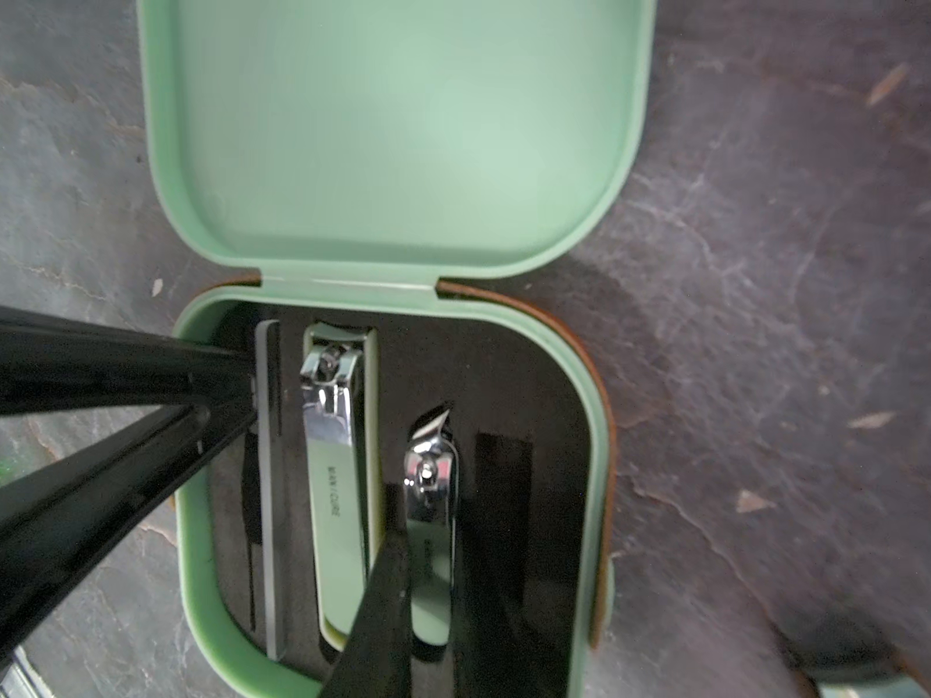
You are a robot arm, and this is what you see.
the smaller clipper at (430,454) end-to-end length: 2 inches
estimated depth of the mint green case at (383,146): 3 inches
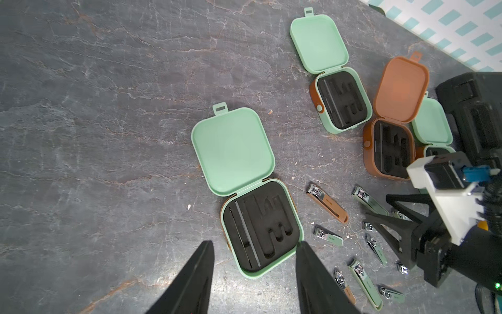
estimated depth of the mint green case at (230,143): 10 inches
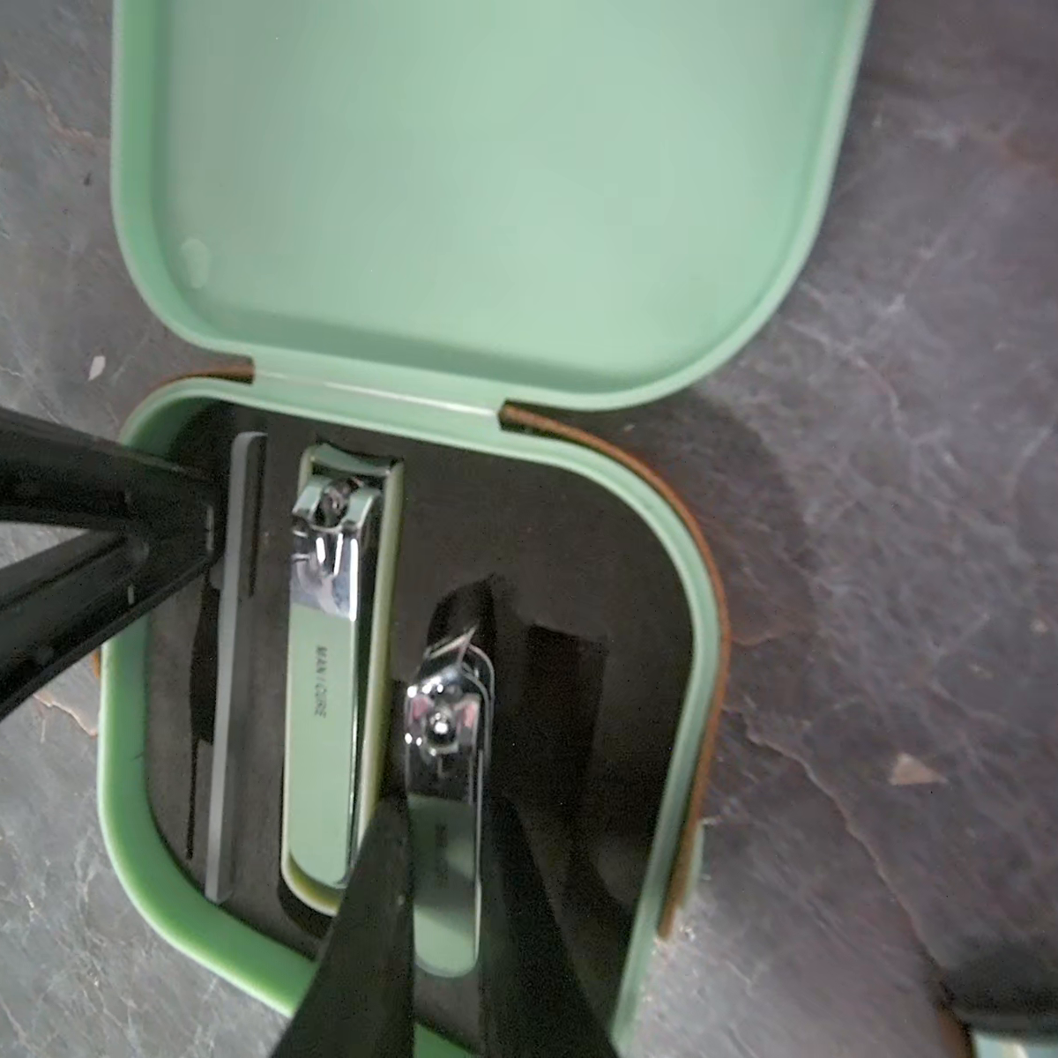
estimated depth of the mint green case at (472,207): 3 inches
